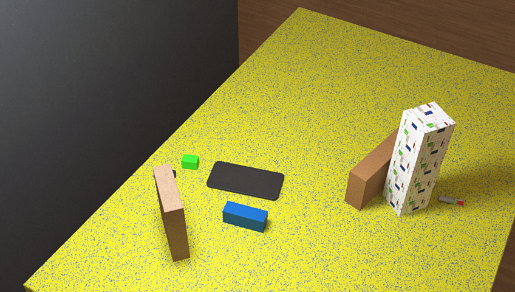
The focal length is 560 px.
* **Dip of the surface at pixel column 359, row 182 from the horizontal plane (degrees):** 90 deg
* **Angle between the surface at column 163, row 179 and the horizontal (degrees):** 0 deg
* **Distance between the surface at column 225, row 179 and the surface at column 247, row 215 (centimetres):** 13.2 centimetres
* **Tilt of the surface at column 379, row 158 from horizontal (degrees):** 0 deg
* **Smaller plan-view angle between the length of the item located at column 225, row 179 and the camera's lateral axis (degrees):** 15 deg
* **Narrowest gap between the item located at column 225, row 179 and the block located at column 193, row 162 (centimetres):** 3.2 centimetres
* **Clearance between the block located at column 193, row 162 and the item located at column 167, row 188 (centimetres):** 12.5 centimetres
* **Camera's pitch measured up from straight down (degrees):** 45 deg
